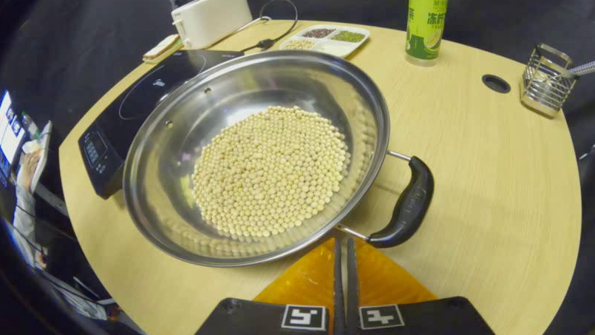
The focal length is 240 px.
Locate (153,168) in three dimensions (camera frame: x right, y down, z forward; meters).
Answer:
(-0.165, 0.005, 0.235)

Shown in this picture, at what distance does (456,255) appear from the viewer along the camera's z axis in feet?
0.539

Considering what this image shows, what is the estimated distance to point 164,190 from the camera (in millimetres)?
229

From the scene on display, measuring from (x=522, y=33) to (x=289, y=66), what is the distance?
1.993ft

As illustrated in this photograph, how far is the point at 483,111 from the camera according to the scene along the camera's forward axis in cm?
25.1

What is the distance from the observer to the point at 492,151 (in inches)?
8.38

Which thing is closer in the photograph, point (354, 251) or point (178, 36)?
point (354, 251)

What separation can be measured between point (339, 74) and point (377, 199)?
15.0 cm

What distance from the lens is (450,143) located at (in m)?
0.237

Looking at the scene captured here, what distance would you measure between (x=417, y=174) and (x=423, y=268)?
3.89 inches

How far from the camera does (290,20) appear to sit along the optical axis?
0.597 m

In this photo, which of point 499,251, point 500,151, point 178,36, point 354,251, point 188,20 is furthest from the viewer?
point 178,36

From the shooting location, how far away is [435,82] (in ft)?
1.012

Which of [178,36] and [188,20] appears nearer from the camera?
[188,20]

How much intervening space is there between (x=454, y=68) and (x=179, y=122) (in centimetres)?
45.3

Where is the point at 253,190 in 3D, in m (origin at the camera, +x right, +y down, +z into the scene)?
(-0.044, 0.026, 0.236)

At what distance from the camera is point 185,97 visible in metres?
0.265

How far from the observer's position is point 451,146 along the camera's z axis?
0.235 m

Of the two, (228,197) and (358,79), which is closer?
(358,79)

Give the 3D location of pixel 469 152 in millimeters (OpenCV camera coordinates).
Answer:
(197, -16, 222)

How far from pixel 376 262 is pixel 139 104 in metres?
0.441

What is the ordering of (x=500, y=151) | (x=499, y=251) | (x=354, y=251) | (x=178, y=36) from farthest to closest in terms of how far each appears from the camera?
(x=178, y=36) > (x=500, y=151) > (x=499, y=251) > (x=354, y=251)

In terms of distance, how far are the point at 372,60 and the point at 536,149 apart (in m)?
0.329
